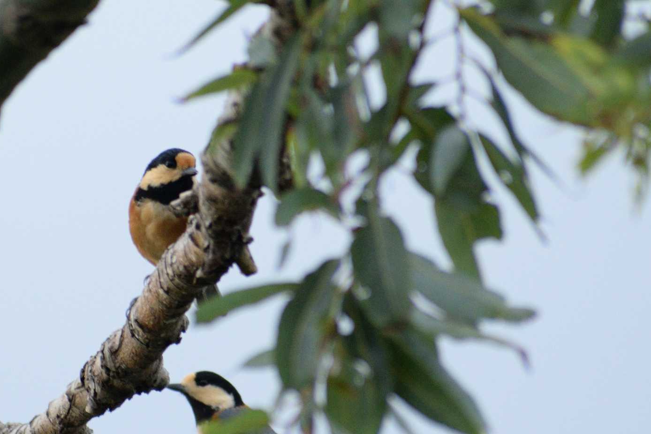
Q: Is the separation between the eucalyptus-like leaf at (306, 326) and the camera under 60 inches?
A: yes
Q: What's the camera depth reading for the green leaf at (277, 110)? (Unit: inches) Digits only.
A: 31.1
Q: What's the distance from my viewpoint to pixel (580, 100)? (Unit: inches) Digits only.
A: 30.3
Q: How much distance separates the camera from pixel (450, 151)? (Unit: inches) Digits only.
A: 30.6
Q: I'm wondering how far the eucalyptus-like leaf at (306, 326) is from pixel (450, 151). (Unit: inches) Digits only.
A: 4.7
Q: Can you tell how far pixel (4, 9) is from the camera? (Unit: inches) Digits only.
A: 32.9
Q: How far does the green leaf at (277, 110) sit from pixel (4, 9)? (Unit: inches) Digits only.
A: 6.7
